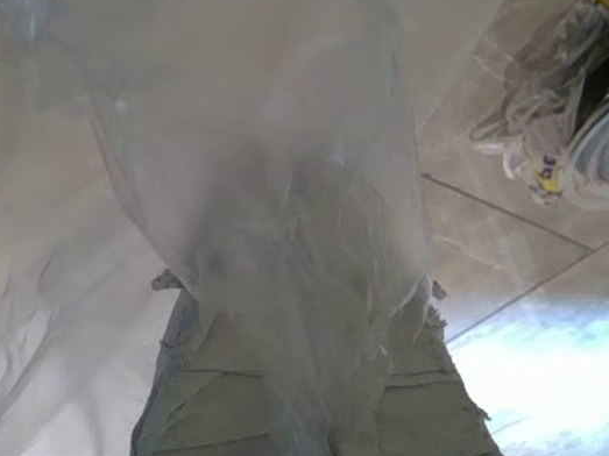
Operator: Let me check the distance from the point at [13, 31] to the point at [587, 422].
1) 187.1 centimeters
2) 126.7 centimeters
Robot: 2
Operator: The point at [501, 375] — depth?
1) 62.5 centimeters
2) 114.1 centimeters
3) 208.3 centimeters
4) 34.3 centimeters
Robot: 2
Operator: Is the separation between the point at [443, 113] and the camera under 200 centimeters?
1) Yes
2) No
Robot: 1
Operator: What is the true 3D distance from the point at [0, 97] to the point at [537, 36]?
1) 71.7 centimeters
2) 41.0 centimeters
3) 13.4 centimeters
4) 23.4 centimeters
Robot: 2
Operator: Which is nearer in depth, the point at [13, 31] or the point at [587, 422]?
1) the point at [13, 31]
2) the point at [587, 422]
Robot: 1
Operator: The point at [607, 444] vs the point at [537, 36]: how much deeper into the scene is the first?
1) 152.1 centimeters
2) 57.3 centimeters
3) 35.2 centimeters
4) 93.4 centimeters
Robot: 4
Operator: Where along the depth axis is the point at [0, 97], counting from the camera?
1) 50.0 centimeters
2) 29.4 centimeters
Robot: 1
